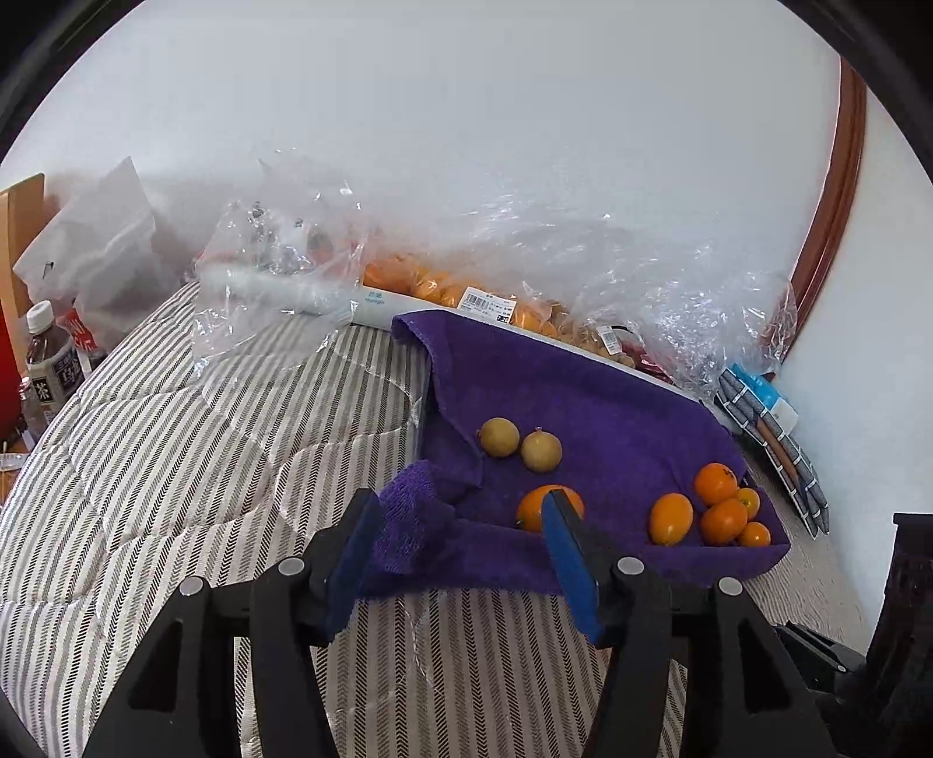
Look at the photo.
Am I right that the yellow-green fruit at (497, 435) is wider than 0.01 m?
yes
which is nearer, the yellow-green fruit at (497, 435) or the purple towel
The yellow-green fruit is the nearer one.
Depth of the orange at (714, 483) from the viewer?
Roughly 0.241 m.
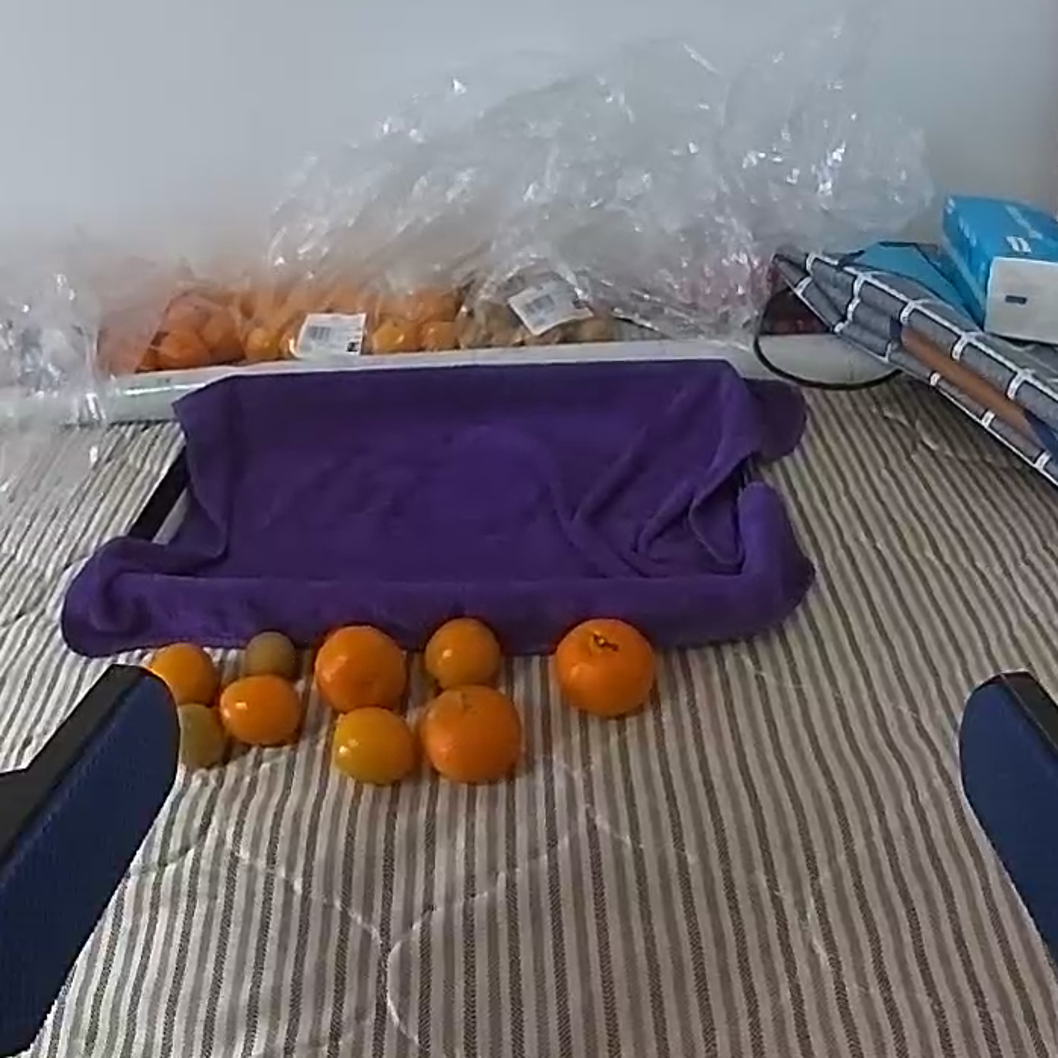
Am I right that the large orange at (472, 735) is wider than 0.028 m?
yes
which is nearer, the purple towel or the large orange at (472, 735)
The large orange is the nearer one.
